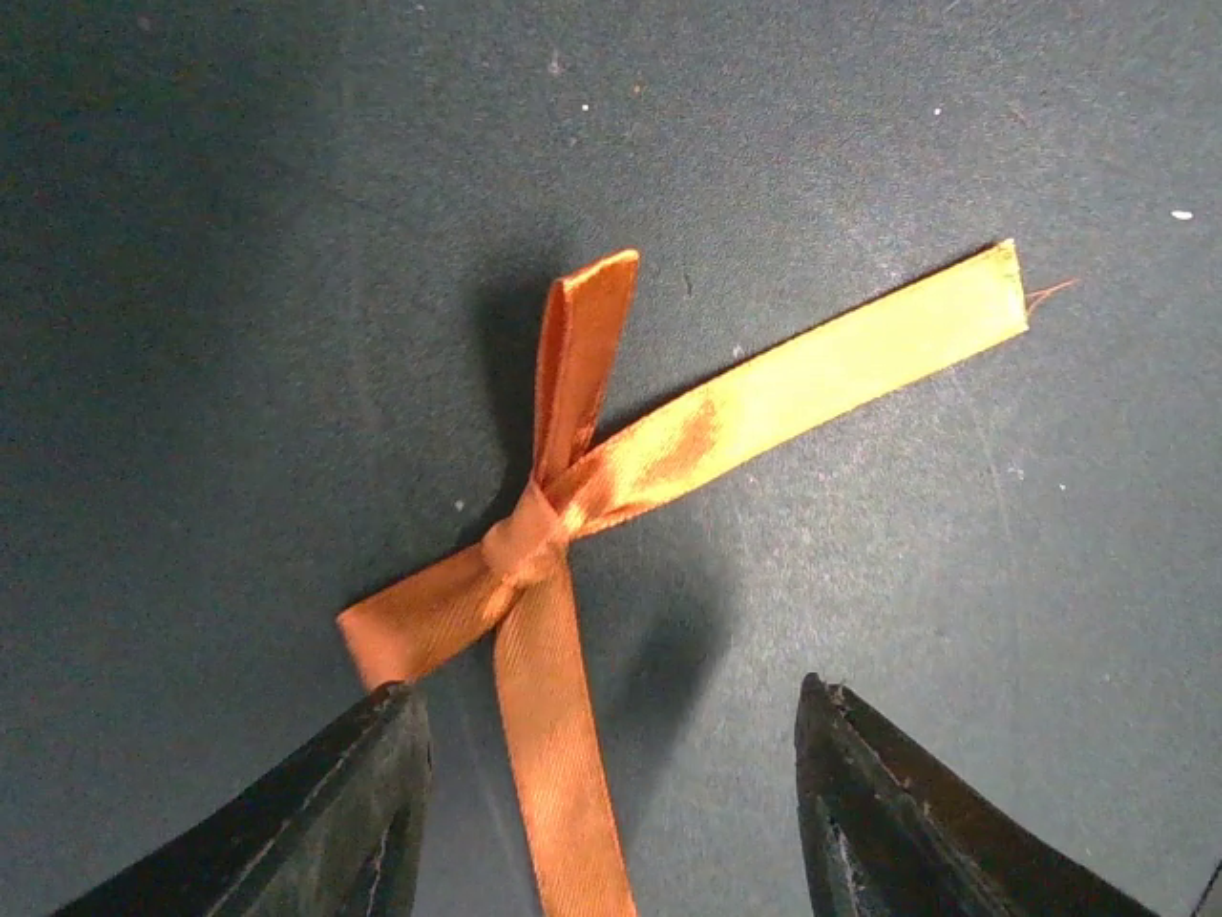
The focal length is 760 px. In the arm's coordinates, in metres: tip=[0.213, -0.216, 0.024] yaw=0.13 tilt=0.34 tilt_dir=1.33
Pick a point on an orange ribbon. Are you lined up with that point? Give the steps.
Orange ribbon: pixel (506, 583)
Going straight down, the gripper lands at: (605, 670)
Gap right in the image ≈ -0.014 m
Gap up in the image ≈ 0.015 m
Image right, in the arm's axes = (cos(yaw), sin(yaw)) = (cos(0.13), sin(0.13)) = (0.992, 0.130)
Image up, in the arm's axes = (-sin(yaw), cos(yaw)) = (-0.130, 0.992)
Move = gap right × image right + gap up × image up = -0.014 × (0.992, 0.130) + 0.015 × (-0.130, 0.992) = (-0.016, 0.013) m
Goal = tip + move = (0.213, -0.216) + (-0.016, 0.013) = (0.197, -0.203) m
Length of the move = √((-0.016)² + 0.013²) = 0.021 m
Lined up (within 0.02 m)? 0.021 ≥ 0.02, so no
